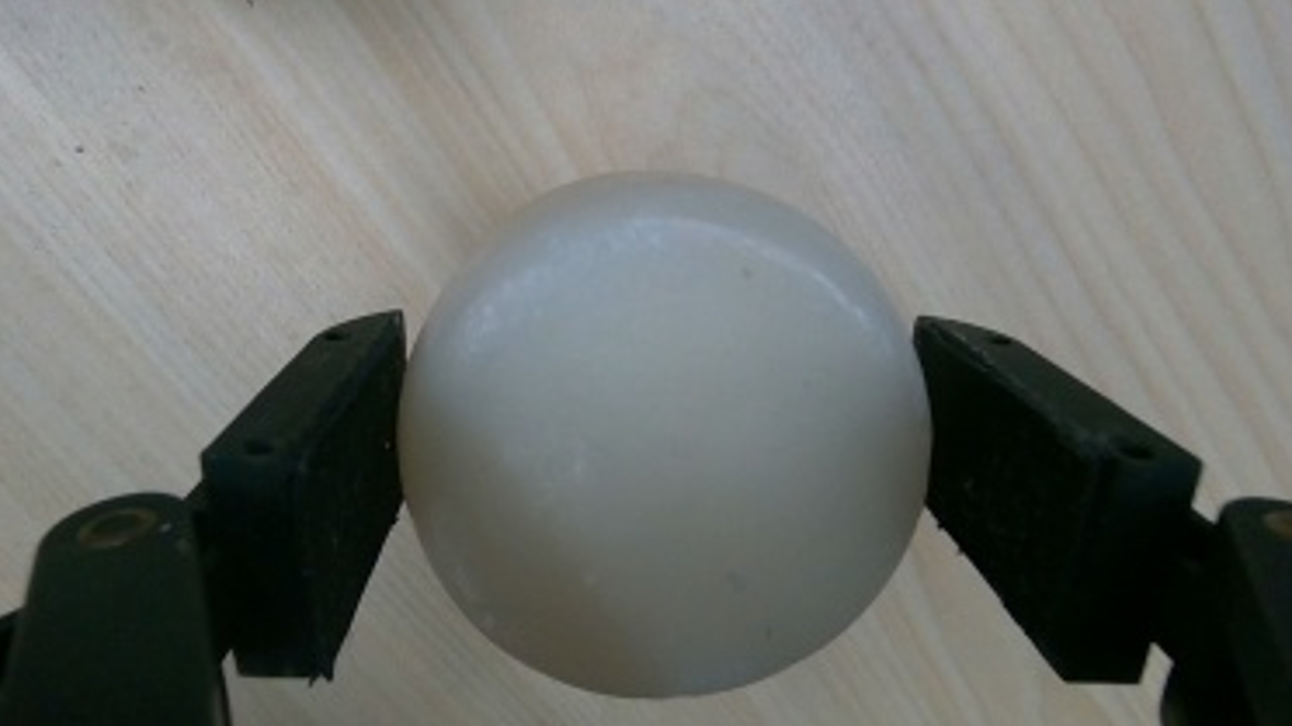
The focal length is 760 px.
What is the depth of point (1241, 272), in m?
0.177
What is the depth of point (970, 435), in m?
0.084
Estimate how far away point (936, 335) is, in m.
0.092
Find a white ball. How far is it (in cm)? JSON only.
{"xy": [668, 418], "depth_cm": 7.5}
